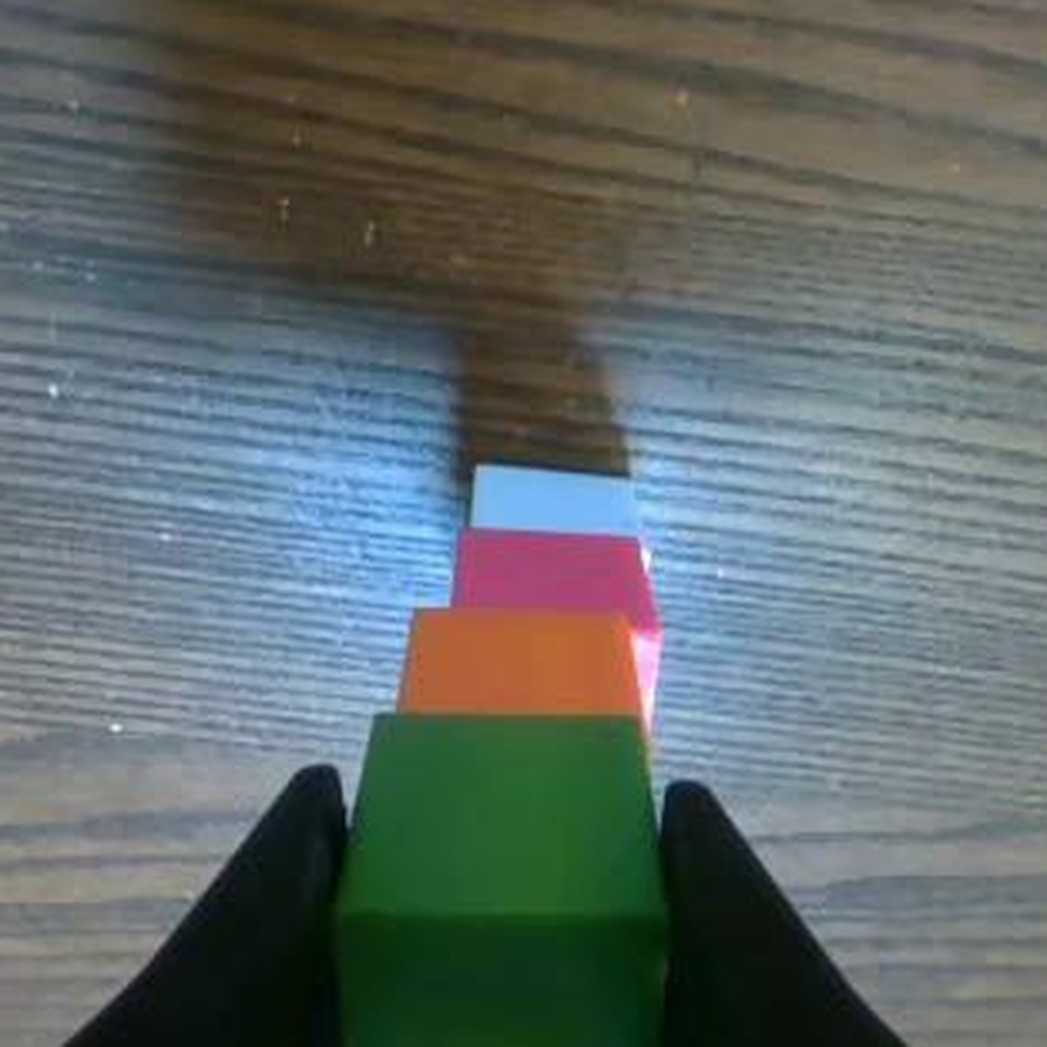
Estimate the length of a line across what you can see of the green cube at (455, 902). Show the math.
Physical size: about 2.3 cm
Endpoints: (340, 902), (662, 902)
Size in the image = 662 - 340 = 322 px
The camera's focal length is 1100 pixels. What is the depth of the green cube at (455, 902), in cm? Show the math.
Depth = focal length * physical size / size in the image = 1100 * 2.3 / 322 = 7.9 cm
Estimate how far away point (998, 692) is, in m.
0.197
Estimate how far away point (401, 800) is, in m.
0.090
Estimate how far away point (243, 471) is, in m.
0.179
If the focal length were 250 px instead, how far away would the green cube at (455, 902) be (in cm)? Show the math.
Depth = focal length * physical size / size in the image = 250 * 2.3 / 322 = 1.8 cm
